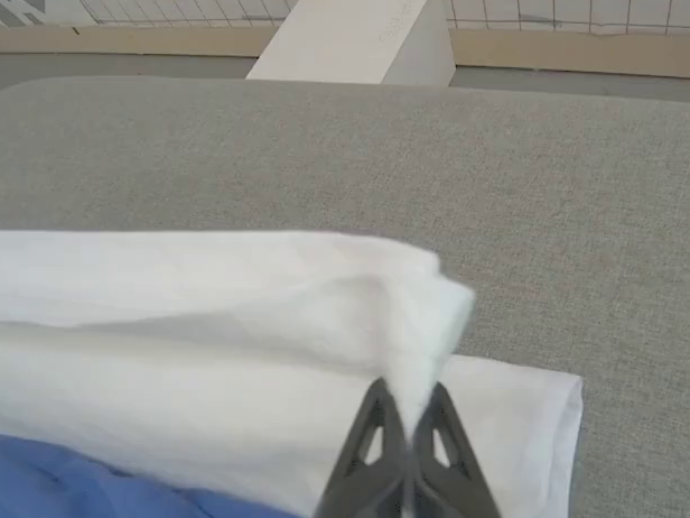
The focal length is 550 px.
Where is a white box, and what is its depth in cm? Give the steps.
Location: (364, 28)
Edge pixels: (279, 28), (447, 33)
Apparent size = sqrt((447 - 279)^2 + (33 - 28)^2) = 168 px
True size: about 25.2 cm
Distance = focal length * true size / apparent size = 550 * 25.2 / 168 = 82.5 cm
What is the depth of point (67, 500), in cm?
23.0
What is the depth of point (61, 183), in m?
0.406
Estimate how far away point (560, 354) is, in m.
0.229
